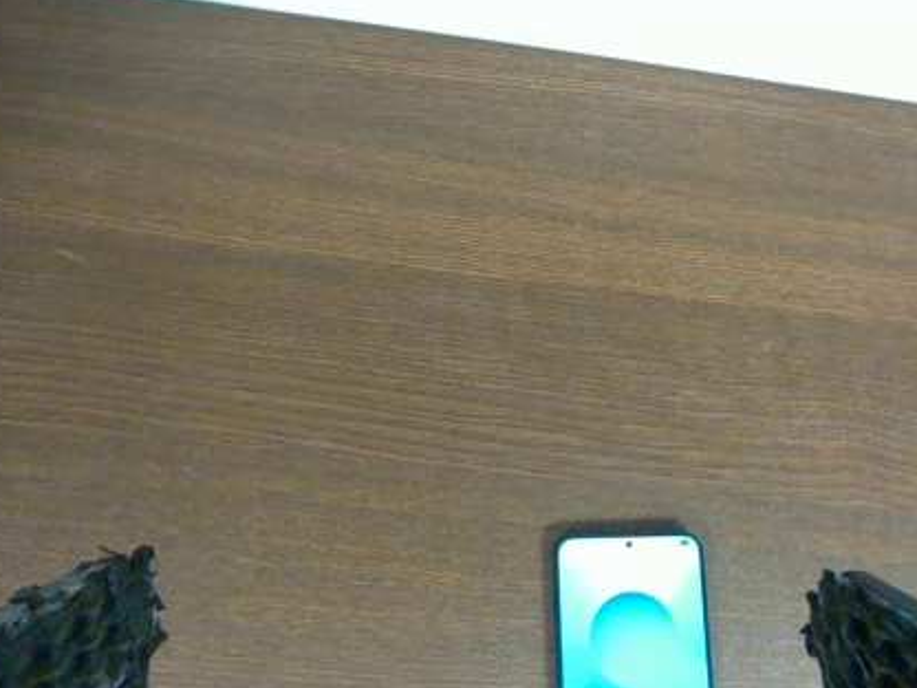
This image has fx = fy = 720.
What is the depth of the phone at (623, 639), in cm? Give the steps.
Actual size ≈ 7.5 cm
Edge pixels: (559, 642), (708, 637)
Size in pixels = sqrt((708 - 559)^2 + (642 - 637)^2) = 149 px
Distance = focal length * actual size / size in pixels = 720 * 7.5 / 149 = 36.2 cm
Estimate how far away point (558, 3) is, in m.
0.40
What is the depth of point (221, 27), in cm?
41.3
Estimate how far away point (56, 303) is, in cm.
36.6
